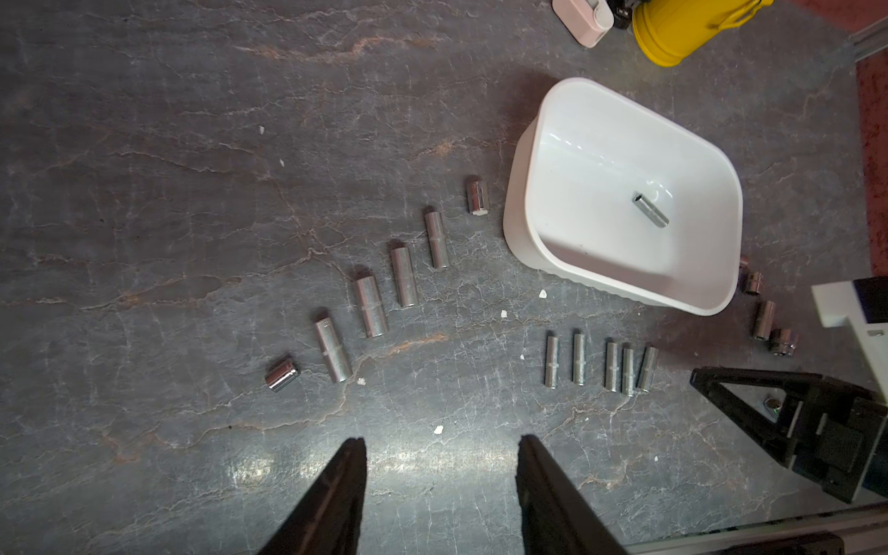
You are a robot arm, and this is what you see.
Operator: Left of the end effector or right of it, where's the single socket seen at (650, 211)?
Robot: Hmm, right.
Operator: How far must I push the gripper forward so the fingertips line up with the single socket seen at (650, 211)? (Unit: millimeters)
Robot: Close to 287 mm.
